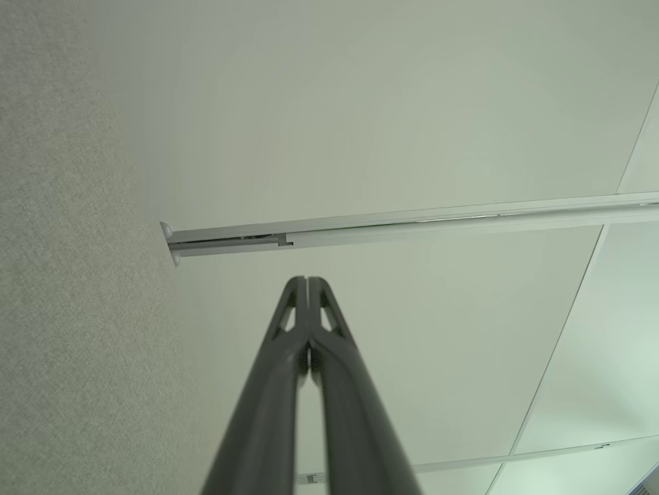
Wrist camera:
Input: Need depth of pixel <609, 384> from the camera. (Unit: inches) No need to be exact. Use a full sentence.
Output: Looking through the camera, pixel <609, 384> is about 44 inches away.
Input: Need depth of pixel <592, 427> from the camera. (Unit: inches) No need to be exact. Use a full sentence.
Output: Looking through the camera, pixel <592, 427> is about 49 inches away.
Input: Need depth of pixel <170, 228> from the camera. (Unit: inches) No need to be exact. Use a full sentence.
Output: Looking through the camera, pixel <170, 228> is about 28 inches away.
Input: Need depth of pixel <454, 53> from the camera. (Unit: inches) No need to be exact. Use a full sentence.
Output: Looking through the camera, pixel <454, 53> is about 25 inches away.
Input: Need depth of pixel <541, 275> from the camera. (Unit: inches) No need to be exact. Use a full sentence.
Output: Looking through the camera, pixel <541, 275> is about 35 inches away.
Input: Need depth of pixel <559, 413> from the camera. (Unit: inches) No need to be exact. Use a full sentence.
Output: Looking through the camera, pixel <559, 413> is about 46 inches away.
